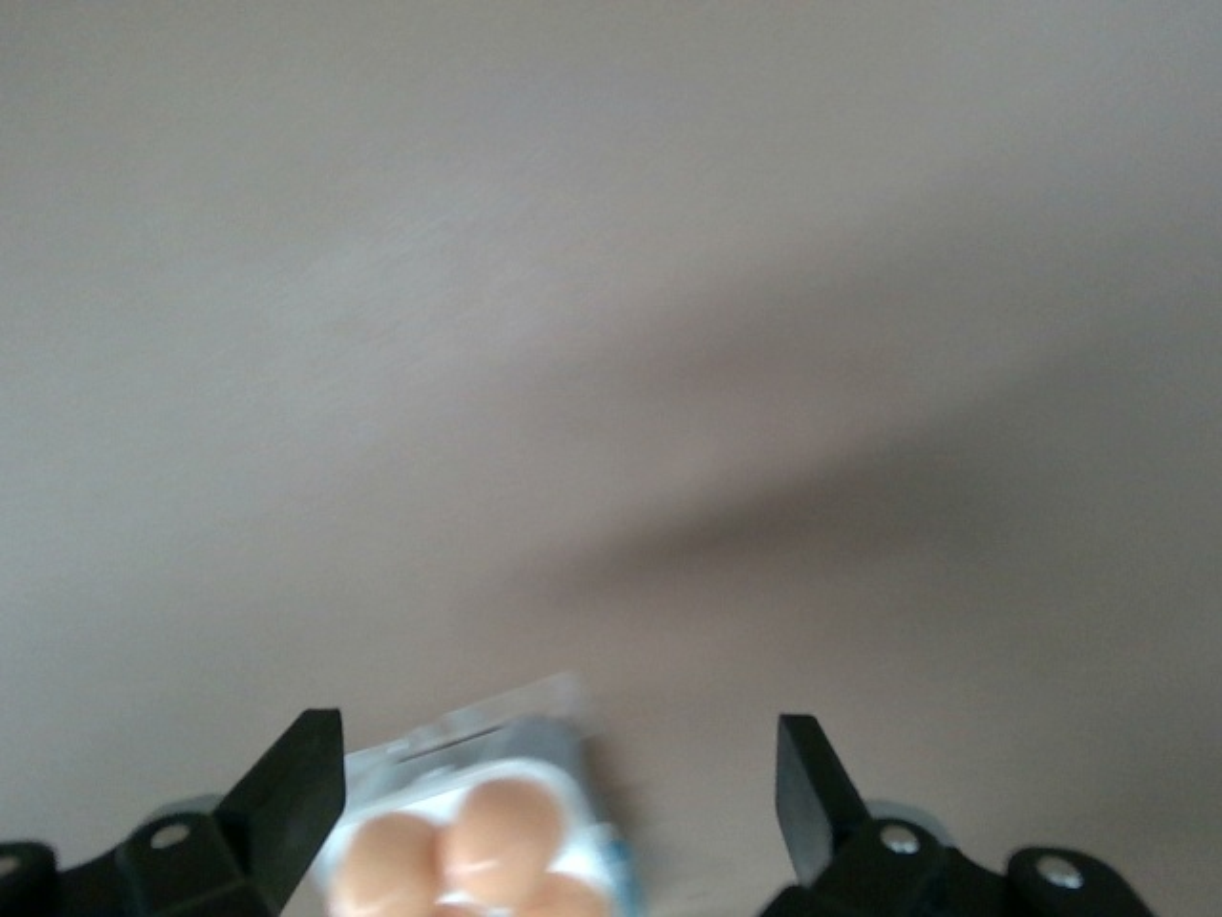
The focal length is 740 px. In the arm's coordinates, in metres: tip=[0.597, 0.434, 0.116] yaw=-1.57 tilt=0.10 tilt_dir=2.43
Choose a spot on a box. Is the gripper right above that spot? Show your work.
Box: pixel (571, 765)
Going straight down, the gripper lands at: (603, 561)
Offset right in the image ≈ -0.013 m
Offset up in the image ≈ -0.078 m
Image right, in the arm's axes = (cos(yaw), sin(yaw)) = (cos(-1.57), sin(-1.57)) = (0.001, -1.000)
Image up, in the arm's axes = (-sin(yaw), cos(yaw)) = (1.000, 0.001)
Move = offset right · image right + offset up · image up = -0.013 · (0.001, -1.000) + (-0.078) · (1.000, 0.001) = (-0.078, 0.013) m
Target = tip + move = (0.597, 0.434) + (-0.078, 0.013) = (0.519, 0.447) m
Distance to move = √((-0.078)² + 0.013²) = 0.079 m
Lined up (within 0.02 m)? 0.079 ≥ 0.02, so no
